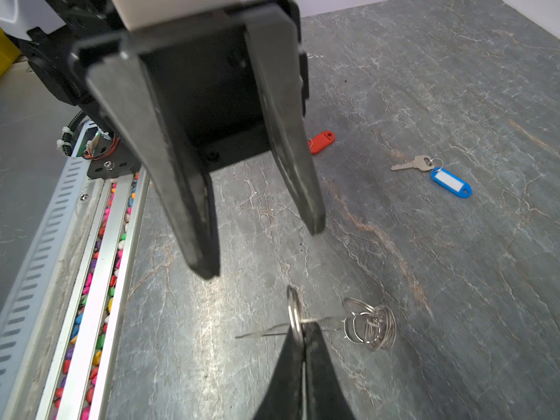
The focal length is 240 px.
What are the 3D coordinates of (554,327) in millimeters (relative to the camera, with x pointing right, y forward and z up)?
(240, 186, -96)

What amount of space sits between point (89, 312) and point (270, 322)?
0.20 metres

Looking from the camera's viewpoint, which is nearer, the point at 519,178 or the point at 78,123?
the point at 519,178

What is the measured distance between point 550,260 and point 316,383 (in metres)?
0.29

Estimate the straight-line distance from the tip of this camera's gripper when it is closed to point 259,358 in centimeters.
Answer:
14.9

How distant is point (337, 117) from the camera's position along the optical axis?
0.35 meters

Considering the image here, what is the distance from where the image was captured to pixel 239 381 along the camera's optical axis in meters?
0.21

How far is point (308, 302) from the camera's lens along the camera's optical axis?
234 millimetres

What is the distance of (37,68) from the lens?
11.31 inches

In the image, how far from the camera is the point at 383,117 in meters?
0.33

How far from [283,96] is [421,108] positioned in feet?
1.10

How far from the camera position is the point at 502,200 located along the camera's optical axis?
0.24 meters

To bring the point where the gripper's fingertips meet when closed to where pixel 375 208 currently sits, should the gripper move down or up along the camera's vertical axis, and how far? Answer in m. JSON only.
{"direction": "up", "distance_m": 0.049}

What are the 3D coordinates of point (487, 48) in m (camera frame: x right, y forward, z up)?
(0.366, 0.373, 0.267)

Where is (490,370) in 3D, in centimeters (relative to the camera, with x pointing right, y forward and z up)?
(17.4, 18.2, -12.4)

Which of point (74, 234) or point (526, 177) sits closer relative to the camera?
point (526, 177)

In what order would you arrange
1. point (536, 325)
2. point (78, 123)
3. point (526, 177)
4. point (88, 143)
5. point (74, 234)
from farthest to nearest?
1. point (78, 123)
2. point (88, 143)
3. point (74, 234)
4. point (526, 177)
5. point (536, 325)

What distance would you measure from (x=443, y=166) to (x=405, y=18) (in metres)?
0.37

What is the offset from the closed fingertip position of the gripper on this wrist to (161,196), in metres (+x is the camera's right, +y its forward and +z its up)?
(-0.047, -0.013, 0.052)

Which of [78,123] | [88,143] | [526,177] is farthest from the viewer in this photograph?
[78,123]

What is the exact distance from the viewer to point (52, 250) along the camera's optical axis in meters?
0.32

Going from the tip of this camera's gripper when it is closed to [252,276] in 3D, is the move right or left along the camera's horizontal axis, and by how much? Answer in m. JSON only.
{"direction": "left", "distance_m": 0.036}

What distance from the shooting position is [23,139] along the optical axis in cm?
43.5

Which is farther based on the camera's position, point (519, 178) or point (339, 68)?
point (339, 68)

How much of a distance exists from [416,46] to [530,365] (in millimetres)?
466

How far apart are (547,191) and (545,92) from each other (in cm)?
18.1

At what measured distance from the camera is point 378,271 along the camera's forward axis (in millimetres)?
234
